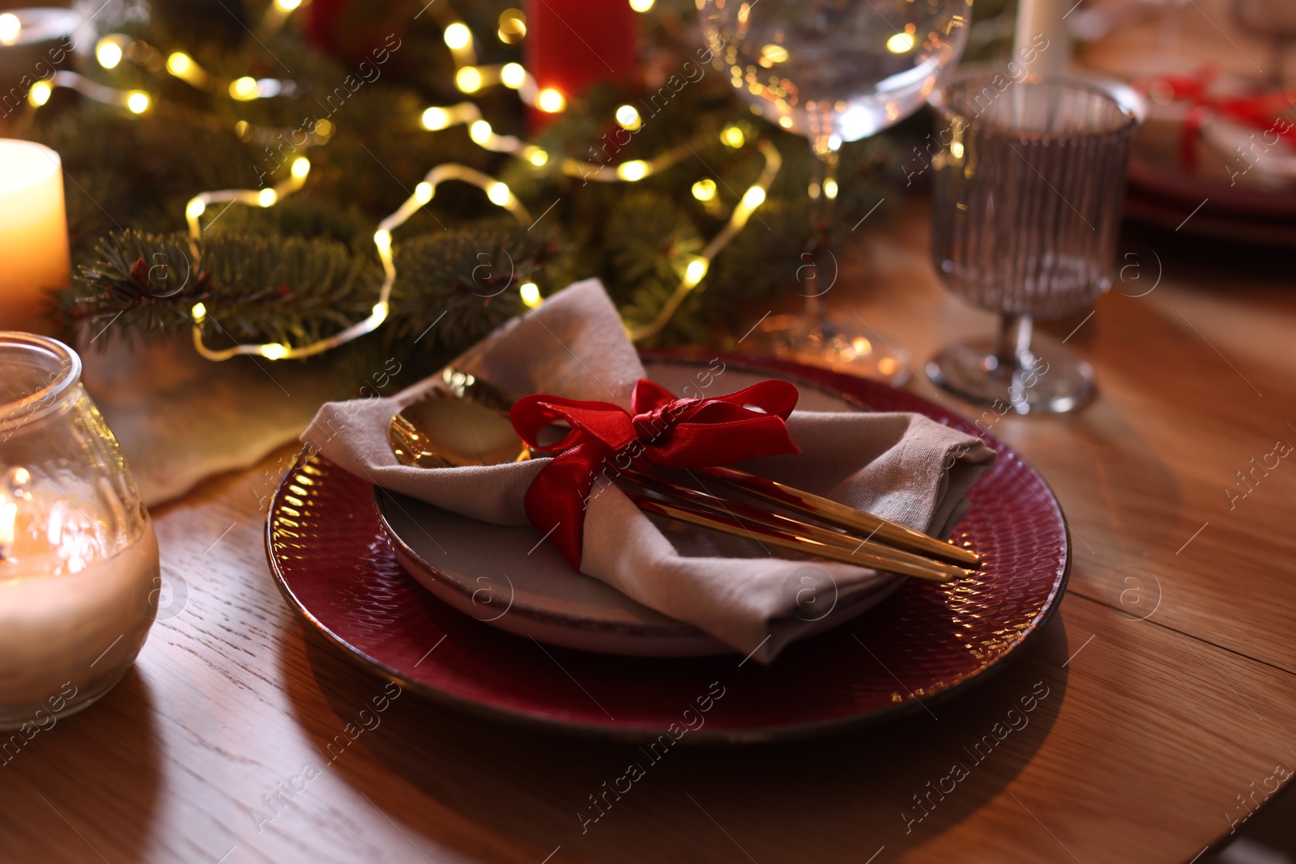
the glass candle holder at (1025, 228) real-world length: 5.8 inches
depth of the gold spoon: 25.2 inches
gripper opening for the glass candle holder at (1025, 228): 3.2 inches
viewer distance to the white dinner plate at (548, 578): 22.8 inches
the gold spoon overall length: 8.6 inches
